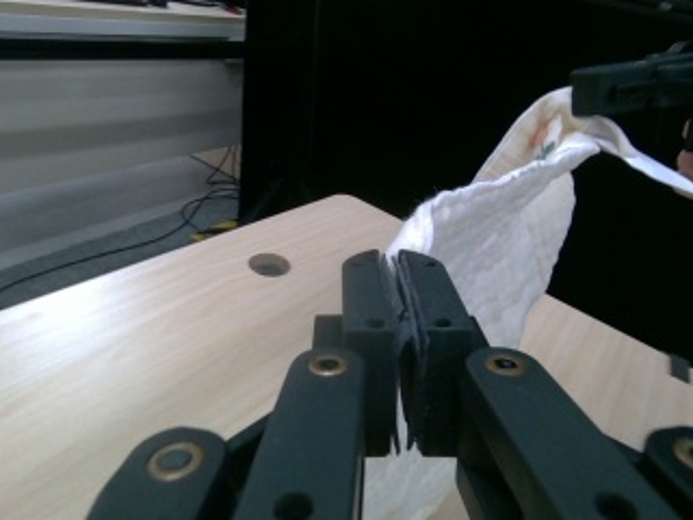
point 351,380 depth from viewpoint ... 2.7 inches.
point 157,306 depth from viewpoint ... 18.0 inches.
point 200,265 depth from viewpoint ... 20.8 inches.
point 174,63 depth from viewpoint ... 61.9 inches.
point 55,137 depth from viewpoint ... 54.2 inches.
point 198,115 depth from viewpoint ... 69.0 inches.
